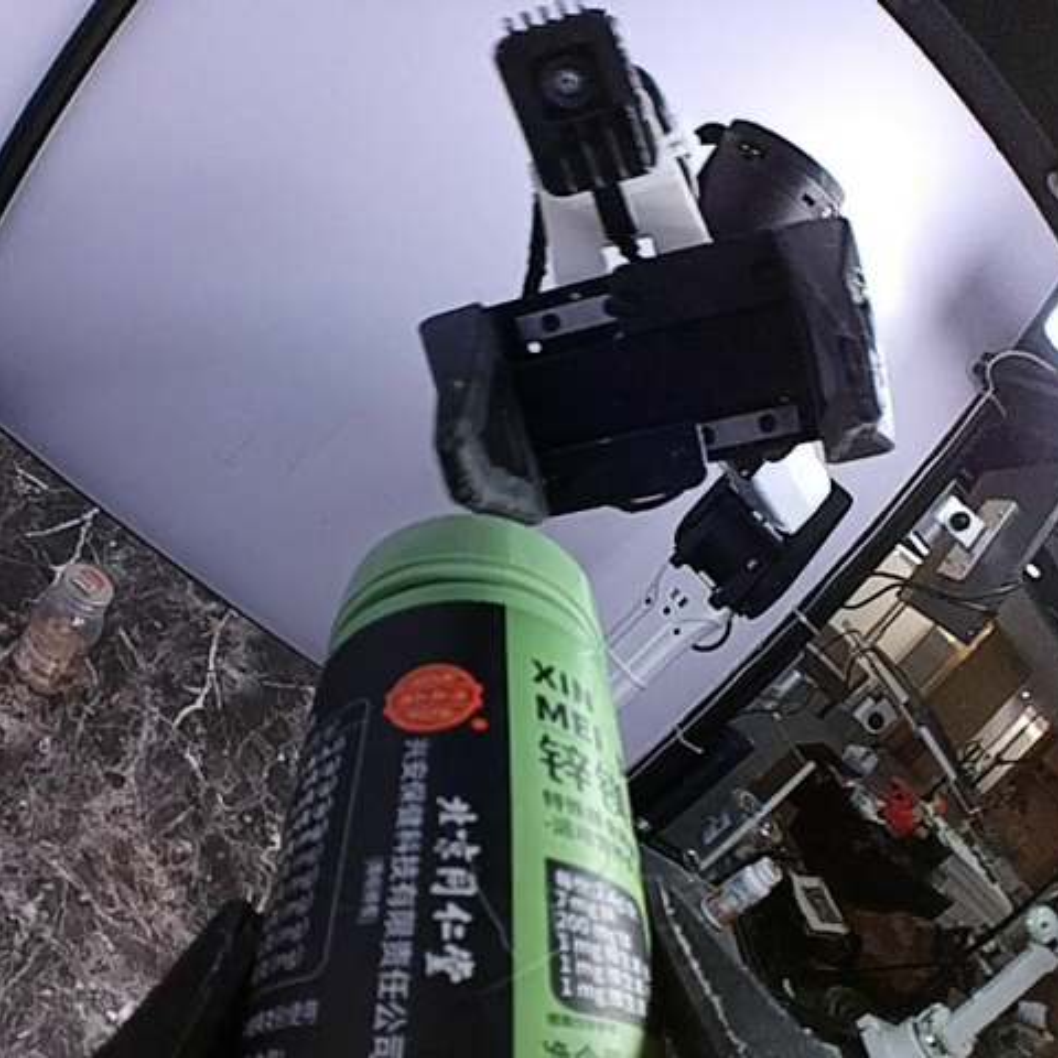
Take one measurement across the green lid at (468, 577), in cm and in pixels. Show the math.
True size ~ 4.1 cm
Edge pixels: (350, 580), (584, 576)
Size in the image = sqrt((584 - 350)**2 + (580 - 576)**2) = 234 px
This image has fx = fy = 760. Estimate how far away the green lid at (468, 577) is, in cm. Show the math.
Depth = focal length * true size / size in the image = 760 * 4.1 / 234 = 13.3 cm
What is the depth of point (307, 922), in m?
0.07
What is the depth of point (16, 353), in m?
0.74
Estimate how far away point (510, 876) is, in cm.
7.1
